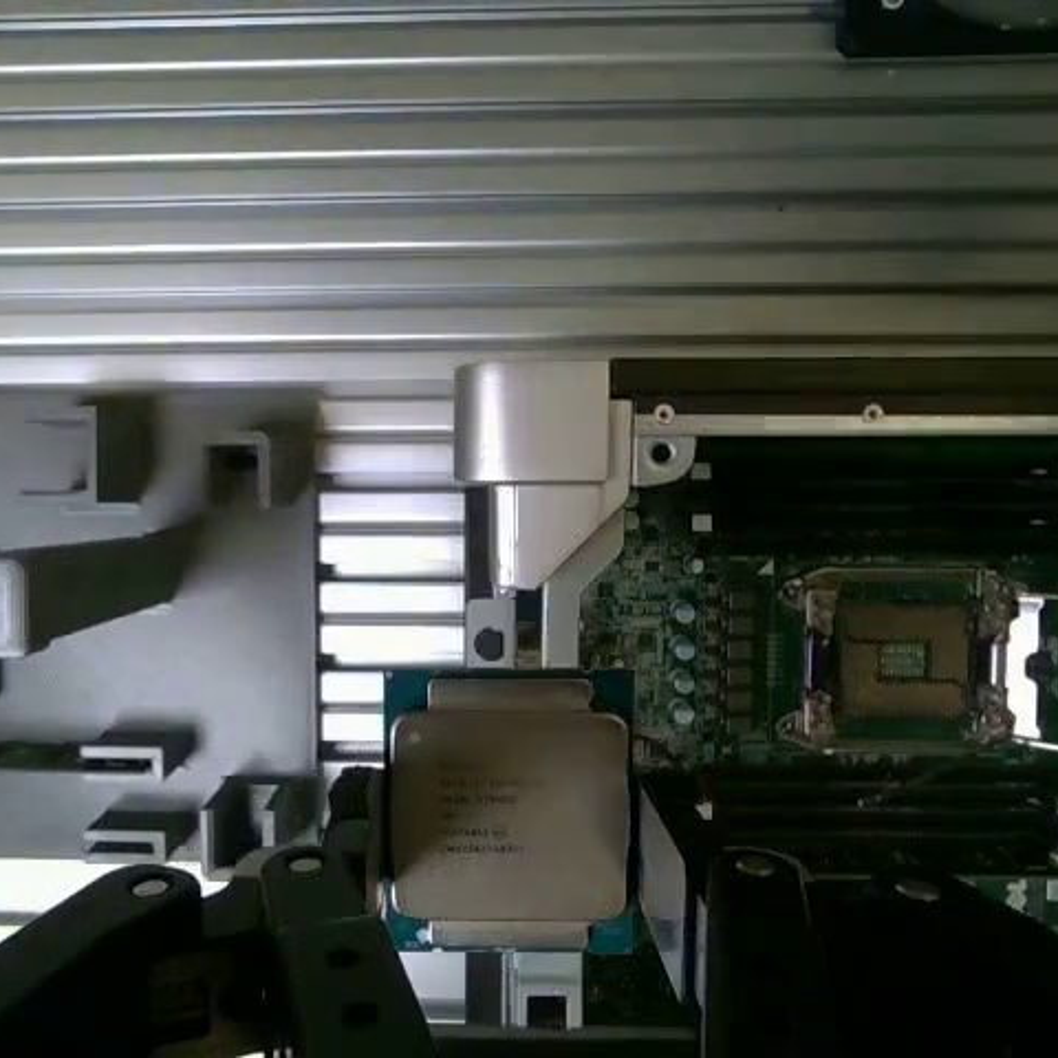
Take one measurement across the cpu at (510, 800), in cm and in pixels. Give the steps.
Actual size ~ 4.3 cm
Endpoints: (510, 673), (510, 946)
Size in the image = 946 - 673 = 273 px
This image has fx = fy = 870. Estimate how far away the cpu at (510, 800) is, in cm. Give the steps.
Distance from the camera = focal length * actual size / size in the image = 870 * 4.3 / 273 = 13.7 cm
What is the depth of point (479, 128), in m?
0.376
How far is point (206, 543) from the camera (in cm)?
37.5
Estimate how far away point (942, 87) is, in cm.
37.1
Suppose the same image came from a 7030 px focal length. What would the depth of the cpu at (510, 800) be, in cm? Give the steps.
Distance from the camera = focal length * actual size / size in the image = 7030 * 4.3 / 273 = 110.7 cm
